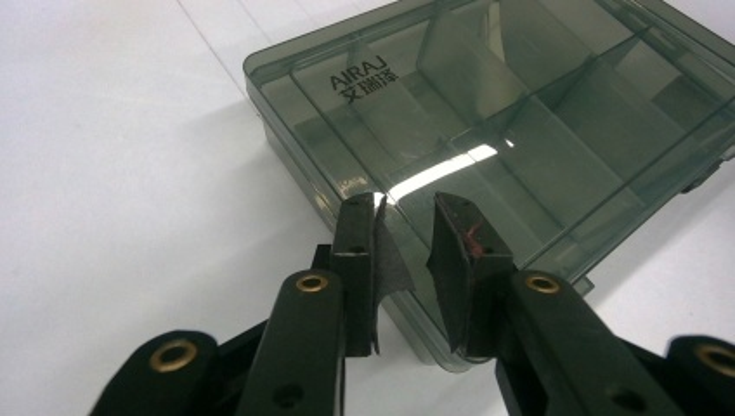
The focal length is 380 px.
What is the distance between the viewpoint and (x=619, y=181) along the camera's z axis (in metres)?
0.139

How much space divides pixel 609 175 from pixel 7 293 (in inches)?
8.99

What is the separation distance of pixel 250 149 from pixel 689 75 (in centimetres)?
22.3

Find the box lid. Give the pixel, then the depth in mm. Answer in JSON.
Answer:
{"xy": [520, 111], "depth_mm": 167}

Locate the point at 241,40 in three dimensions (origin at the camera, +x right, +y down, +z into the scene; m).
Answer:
(-0.070, -0.093, 0.206)

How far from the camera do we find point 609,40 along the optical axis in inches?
8.23

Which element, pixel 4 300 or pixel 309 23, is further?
pixel 309 23

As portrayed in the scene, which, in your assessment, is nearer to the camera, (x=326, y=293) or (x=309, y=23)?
(x=326, y=293)

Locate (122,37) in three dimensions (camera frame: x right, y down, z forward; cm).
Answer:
(-12.9, -9.0, 19.6)

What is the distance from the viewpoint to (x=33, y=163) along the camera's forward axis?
0.161 m

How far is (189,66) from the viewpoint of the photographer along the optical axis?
0.637 feet

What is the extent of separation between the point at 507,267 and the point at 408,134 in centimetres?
7.8

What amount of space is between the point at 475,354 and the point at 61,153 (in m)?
0.187

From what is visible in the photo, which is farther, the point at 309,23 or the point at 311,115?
the point at 309,23

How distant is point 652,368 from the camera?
62mm

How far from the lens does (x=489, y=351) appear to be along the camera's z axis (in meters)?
0.082

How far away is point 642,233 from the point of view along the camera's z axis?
0.620 ft

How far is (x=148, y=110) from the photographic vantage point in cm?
18.0
